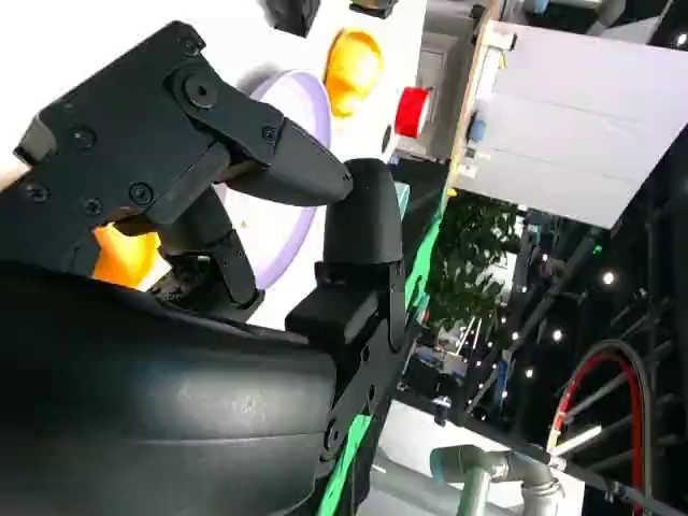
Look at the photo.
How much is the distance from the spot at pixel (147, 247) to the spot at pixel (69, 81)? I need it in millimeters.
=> Best guess: 82 mm.
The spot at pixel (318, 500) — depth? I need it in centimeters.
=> It's roughly 80.9 cm from the lens.
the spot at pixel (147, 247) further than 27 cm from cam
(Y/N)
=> N
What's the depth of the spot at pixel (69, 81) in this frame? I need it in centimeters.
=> 18.0 cm.
